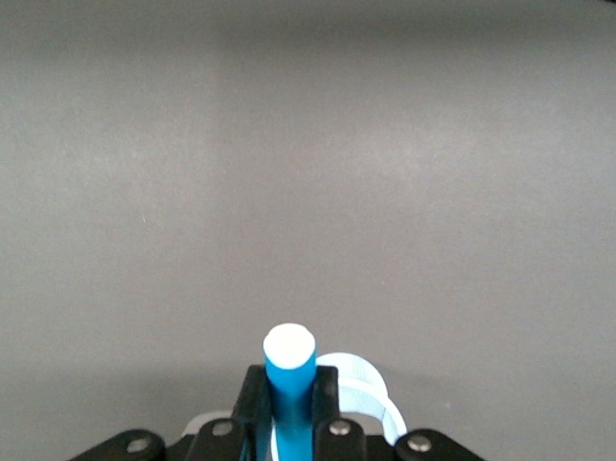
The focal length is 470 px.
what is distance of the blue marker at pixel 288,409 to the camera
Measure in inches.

5.8 inches.

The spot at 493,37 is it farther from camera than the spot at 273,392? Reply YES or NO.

YES.

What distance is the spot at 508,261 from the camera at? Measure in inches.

15.5 inches.

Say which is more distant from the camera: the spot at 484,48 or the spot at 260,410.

The spot at 484,48.

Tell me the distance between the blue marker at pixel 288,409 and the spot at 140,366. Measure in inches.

11.9 inches.

